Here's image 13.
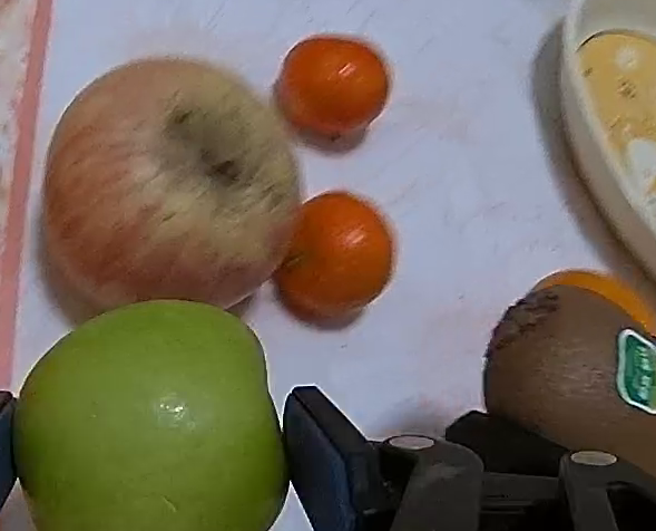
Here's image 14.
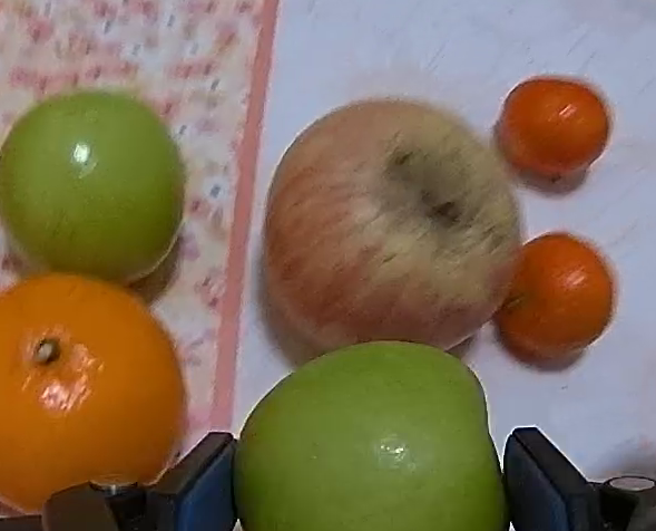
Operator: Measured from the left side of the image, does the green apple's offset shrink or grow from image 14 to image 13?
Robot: shrink
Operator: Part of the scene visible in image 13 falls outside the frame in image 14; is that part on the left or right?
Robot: right
